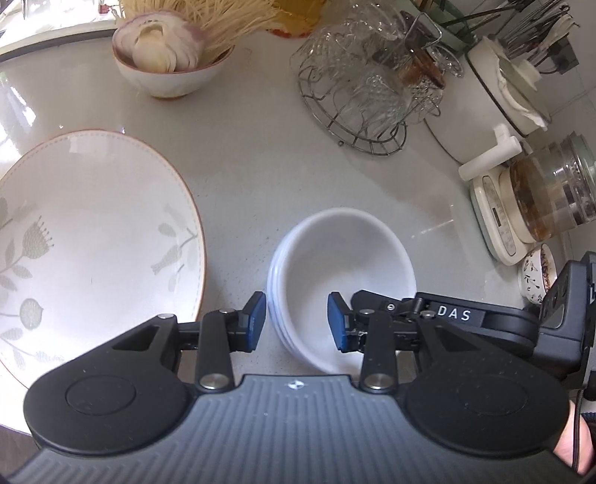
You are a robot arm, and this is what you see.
(1) Compute the norm of the vector from the large plate @ (93, 238) to the spot at pixel (512, 328). Measure in centimetres.
Solution: I'd say 27.4 centimetres.
(2) Work out whether the point @ (261, 160) or the large plate @ (93, 238) is the more distant one.
Solution: The point @ (261, 160) is deeper.
(3) Compute the depth of the spot at pixel (243, 223) in camera coordinates. Measure in centimetres.
Solution: The camera is 23.2 centimetres from the spot at pixel (243, 223).
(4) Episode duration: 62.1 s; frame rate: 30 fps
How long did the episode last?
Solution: 62.1 s
(5) What's the distance to the spot at pixel (281, 275) from the camera position in centimetres?
Solution: Roughly 16.4 centimetres.
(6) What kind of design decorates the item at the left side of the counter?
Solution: It has a pale grey design of leafy stems and rounded flower or seed heads.
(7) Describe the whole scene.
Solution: A black gripper with blue fingertips is held over a pale kitchen counter, close to a stack of plain white bowls. A large decorated plate sits on the left, and a bowl holding what looks like garlic is near the top. Glassware in a wire rack, a white container, a glass vessel with a white handle and a small patterned cup are toward the right.
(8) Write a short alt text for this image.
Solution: A gripper reaches toward white bowls on a kitchen counter with a plate and glassware nearby.
